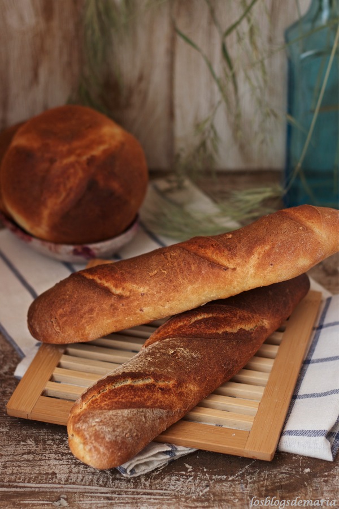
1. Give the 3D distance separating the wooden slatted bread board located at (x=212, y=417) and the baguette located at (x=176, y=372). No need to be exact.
0.05 metres
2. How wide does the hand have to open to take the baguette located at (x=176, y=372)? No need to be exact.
0.07 metres
